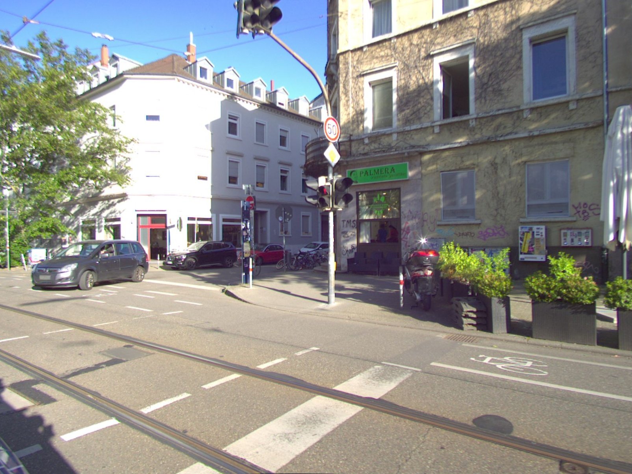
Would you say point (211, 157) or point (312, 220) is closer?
point (211, 157)

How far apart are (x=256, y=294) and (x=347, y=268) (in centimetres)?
546

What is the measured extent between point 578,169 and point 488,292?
23.4ft

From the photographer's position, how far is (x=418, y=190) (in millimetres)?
14105

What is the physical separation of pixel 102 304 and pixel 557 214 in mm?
12818

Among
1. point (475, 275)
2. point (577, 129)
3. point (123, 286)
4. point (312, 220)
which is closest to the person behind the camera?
point (475, 275)

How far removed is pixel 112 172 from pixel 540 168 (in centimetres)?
2087

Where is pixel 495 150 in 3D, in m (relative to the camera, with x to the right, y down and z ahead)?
(5.67, -2.67, 12.79)

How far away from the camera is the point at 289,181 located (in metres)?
33.6

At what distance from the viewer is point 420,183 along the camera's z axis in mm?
14094

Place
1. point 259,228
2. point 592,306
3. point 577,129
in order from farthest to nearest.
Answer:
point 259,228 > point 577,129 > point 592,306

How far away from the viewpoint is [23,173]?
22.1 m

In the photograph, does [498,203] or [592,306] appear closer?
[592,306]

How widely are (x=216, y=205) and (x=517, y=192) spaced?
67.1ft

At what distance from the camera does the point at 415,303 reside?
908 centimetres

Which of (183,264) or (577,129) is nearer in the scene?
(577,129)

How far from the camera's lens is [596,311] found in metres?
5.91

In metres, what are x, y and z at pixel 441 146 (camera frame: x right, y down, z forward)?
(4.26, -2.99, 13.68)

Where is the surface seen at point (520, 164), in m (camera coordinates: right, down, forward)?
(6.25, -2.17, 12.42)

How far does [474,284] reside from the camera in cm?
786

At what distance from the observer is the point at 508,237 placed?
1264cm

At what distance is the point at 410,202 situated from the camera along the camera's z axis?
46.8ft

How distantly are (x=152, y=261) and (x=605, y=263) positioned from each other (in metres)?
15.4
